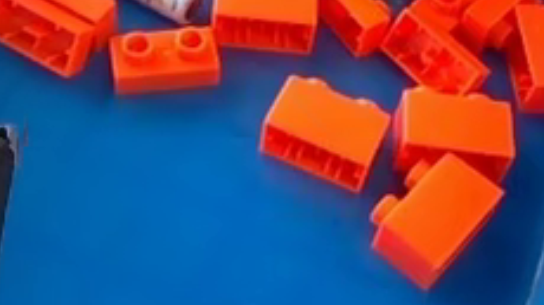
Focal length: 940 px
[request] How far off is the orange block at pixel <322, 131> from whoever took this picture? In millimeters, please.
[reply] 238 mm
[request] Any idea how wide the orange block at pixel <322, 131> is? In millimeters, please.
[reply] 29 mm
